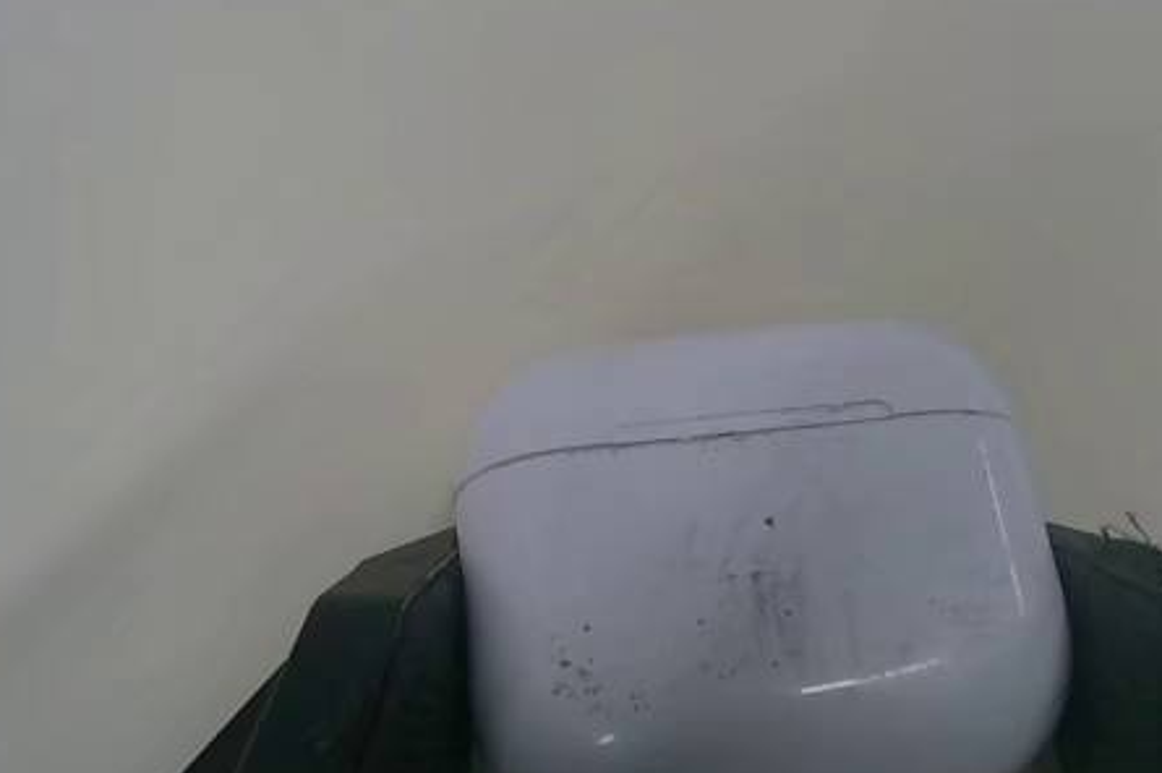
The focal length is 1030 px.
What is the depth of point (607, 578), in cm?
8.0
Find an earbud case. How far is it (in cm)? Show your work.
Pixel: (766, 578)
Edges: (471, 623), (1044, 537)
Apparent span = √((1044 - 471)² + (623 - 537)²) = 579 px
Real span ≈ 4.8 cm
Distance = focal length · real span / apparent span = 1030 · 4.8 / 579 = 8.5 cm
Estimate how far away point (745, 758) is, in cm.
7.7
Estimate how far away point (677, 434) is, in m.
0.085
